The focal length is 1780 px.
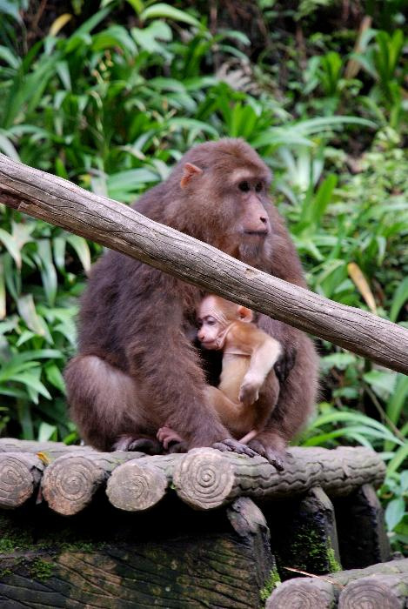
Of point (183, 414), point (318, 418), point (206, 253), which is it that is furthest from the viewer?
point (318, 418)

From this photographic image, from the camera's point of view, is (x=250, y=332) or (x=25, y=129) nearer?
(x=250, y=332)

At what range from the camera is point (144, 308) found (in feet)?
26.5

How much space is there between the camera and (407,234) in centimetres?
1543

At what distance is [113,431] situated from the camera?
8.28 metres

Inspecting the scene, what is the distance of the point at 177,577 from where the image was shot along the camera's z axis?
21.2ft

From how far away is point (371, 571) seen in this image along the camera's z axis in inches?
274

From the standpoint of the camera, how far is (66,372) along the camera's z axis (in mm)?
8602

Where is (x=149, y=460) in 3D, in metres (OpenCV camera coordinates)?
(-0.21, 0.59, 6.68)

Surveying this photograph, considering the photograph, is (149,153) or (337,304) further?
(149,153)

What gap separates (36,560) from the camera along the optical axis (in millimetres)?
6707

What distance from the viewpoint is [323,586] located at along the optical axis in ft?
19.6

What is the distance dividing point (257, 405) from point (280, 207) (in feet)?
26.1

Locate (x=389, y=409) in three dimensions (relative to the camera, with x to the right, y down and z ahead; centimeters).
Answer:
(137, 77, 1312)

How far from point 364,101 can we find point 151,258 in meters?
13.3

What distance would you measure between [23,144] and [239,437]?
730 cm

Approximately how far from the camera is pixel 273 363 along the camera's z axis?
757cm

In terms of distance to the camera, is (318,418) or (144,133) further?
(144,133)

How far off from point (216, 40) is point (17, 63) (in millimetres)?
2221

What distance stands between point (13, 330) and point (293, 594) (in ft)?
23.9

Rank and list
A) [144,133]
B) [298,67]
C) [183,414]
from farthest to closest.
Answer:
[298,67] → [144,133] → [183,414]

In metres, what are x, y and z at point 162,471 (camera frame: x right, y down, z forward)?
(-0.15, 0.61, 6.49)

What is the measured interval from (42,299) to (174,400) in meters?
5.75
